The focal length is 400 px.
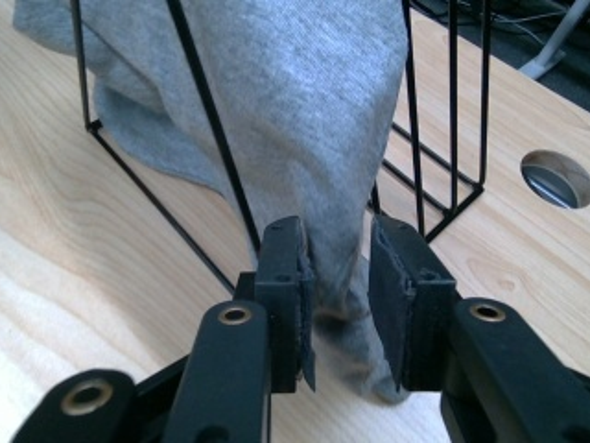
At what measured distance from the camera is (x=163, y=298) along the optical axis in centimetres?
19.7

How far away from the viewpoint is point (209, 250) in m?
0.214

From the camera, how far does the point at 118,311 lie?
0.192 metres

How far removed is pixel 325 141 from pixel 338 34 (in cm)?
3.2

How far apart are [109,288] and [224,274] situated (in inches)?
2.18

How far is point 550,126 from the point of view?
0.955ft

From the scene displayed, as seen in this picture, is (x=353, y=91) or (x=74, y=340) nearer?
(x=353, y=91)

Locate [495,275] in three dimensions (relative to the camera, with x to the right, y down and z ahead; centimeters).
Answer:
(11.1, 3.0, 22.0)

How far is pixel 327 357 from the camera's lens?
185mm

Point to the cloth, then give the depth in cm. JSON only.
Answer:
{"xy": [299, 102], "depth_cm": 12.1}

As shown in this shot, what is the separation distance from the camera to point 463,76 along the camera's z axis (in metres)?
0.313

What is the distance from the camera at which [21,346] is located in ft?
0.589

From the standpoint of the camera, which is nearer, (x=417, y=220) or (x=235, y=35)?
(x=235, y=35)

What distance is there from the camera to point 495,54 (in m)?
1.466

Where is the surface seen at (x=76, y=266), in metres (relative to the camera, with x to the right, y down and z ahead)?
(-0.109, 0.023, 0.202)

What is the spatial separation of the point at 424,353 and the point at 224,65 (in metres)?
0.101

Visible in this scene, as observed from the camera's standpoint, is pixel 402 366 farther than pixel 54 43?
No
